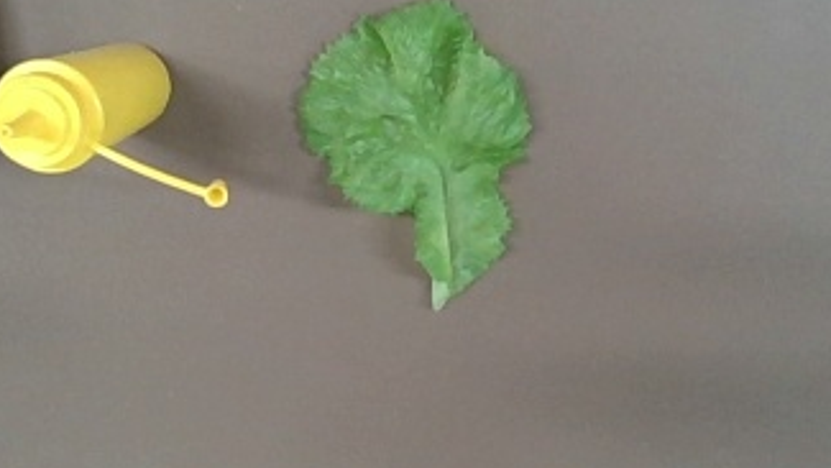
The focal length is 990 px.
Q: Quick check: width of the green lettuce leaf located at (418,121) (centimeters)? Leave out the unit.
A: 13.9
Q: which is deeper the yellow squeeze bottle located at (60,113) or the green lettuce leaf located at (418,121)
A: green lettuce leaf
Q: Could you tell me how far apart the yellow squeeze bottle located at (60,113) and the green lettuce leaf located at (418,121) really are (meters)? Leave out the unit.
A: 0.198
